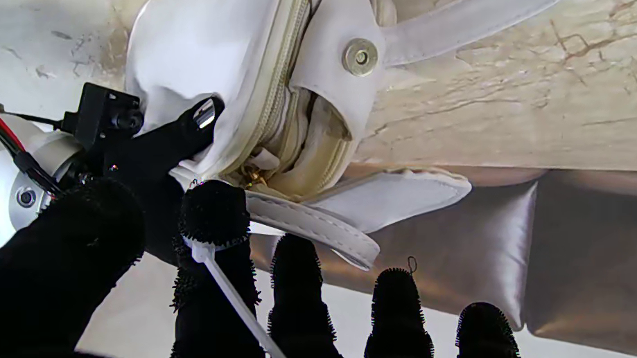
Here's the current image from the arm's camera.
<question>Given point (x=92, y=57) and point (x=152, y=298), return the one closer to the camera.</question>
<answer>point (x=92, y=57)</answer>
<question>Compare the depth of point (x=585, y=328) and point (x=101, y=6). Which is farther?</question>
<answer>point (x=585, y=328)</answer>
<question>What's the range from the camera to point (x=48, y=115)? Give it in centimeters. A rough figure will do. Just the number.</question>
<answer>74</answer>
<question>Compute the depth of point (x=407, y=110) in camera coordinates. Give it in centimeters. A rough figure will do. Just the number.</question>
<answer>42</answer>
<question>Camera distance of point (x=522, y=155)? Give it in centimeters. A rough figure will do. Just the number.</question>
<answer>49</answer>
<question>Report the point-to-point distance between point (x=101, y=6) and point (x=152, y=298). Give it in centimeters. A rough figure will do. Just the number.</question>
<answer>70</answer>
